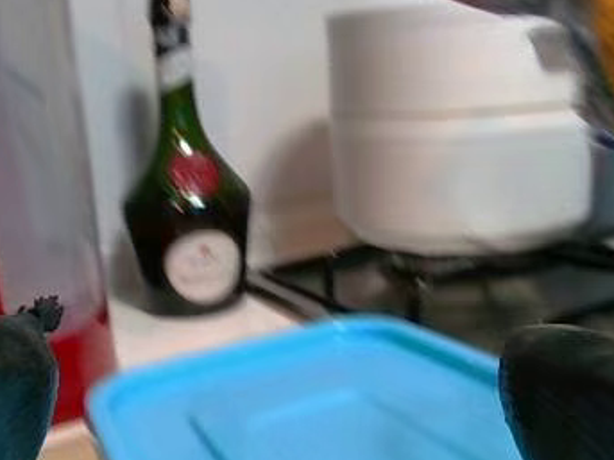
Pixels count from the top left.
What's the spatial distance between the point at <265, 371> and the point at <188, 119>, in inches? 12.6 inches.
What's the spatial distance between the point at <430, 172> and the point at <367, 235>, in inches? 2.8 inches.
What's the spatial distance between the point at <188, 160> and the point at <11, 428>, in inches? 18.3 inches.
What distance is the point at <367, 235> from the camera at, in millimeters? 540 millimeters.
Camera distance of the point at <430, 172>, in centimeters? 49.7 centimeters.
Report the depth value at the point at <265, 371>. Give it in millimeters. 259 millimeters.
